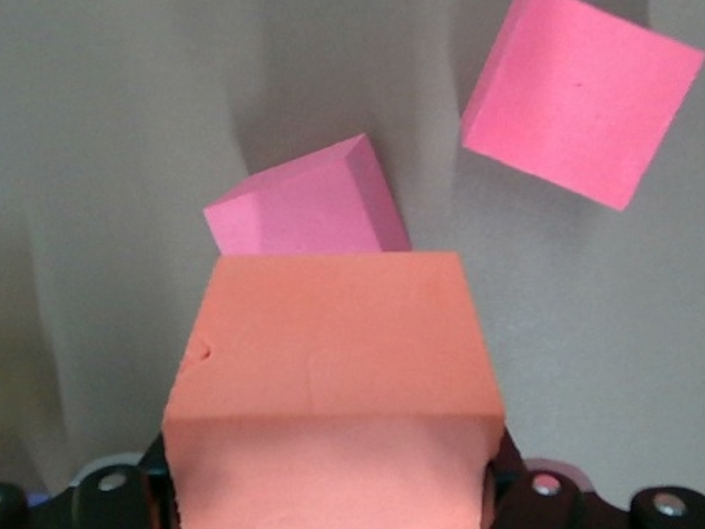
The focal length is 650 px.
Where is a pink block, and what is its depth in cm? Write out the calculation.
Position in the image: (581, 92)
Edges: (545, 178), (613, 16)
Span in pixels = sqrt((613 - 545)^2 + (178 - 16)^2) = 176 px
True span: about 5.8 cm
Distance = focal length * true span / span in pixels = 650 * 5.8 / 176 = 21.4 cm
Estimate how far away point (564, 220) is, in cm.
29.0
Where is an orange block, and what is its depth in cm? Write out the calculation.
Position in the image: (336, 410)
Edges: (165, 422), (502, 422)
Span in pixels = 502 - 165 = 337 px
True span: about 6.0 cm
Distance = focal length * true span / span in pixels = 650 * 6.0 / 337 = 11.6 cm
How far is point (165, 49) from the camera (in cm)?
29.0
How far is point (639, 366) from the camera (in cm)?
30.4
